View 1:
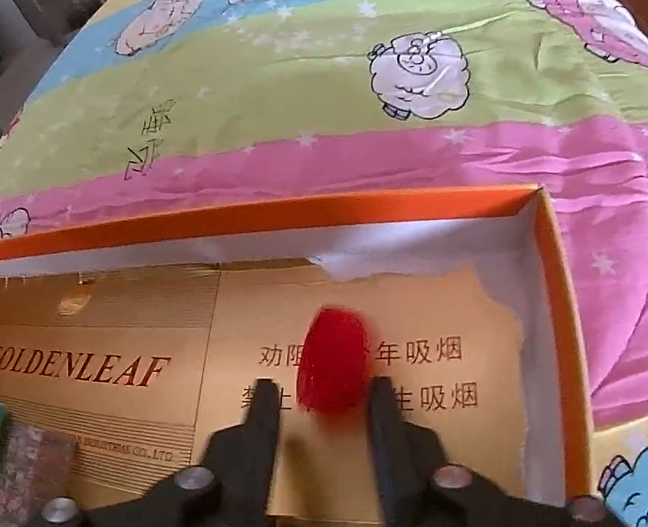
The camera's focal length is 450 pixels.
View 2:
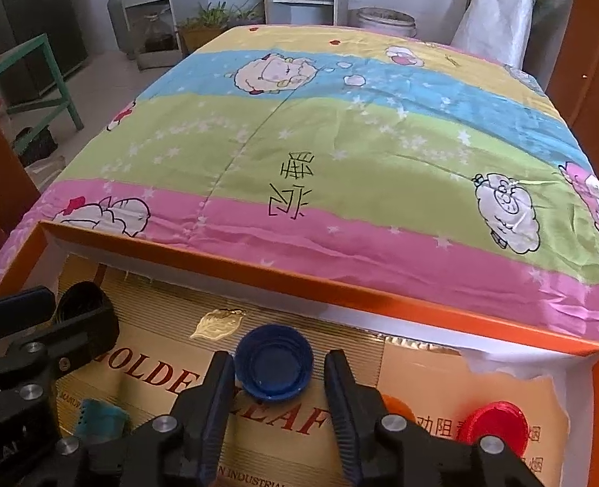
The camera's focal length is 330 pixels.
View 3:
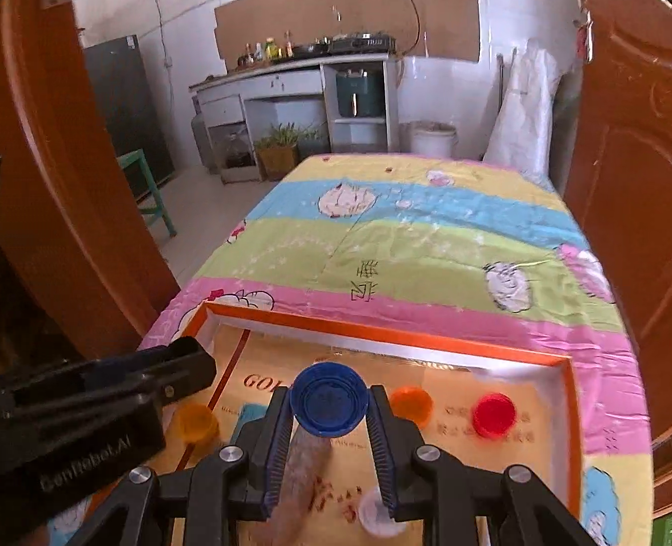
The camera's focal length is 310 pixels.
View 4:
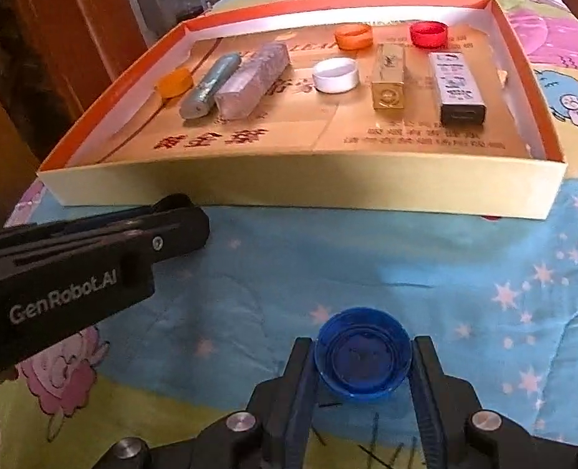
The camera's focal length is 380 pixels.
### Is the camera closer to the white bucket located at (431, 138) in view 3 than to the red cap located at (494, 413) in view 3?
No.

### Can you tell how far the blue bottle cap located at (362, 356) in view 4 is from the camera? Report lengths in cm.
Measured from the camera, the blue bottle cap located at (362, 356) in view 4 is 11.5 cm away.

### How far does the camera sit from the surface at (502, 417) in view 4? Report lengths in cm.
Looking through the camera, the surface at (502, 417) in view 4 is about 6.6 cm away.

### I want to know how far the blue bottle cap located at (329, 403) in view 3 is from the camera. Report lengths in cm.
From where the picture was taken, the blue bottle cap located at (329, 403) in view 3 is about 11.4 cm away.

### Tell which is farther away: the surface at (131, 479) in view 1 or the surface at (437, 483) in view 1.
Looking at the surface at (131, 479) in view 1 and the surface at (437, 483) in view 1, the one further back is the surface at (131, 479) in view 1.

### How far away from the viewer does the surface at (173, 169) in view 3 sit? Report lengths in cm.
From where the picture was taken, the surface at (173, 169) in view 3 is about 239.7 cm away.

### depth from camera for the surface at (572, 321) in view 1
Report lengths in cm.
The estimated depth of the surface at (572, 321) in view 1 from the camera is 9.6 cm.

